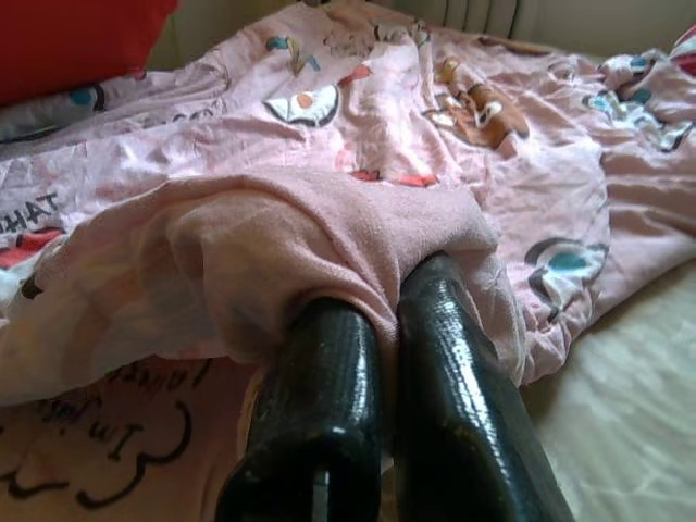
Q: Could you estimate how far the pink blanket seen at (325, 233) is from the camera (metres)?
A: Depth: 0.074 m.
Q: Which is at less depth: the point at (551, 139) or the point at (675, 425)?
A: The point at (675, 425) sits closer.
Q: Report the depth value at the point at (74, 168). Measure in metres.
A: I'd say 0.450 m.
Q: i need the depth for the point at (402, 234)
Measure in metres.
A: I'd say 0.080 m.
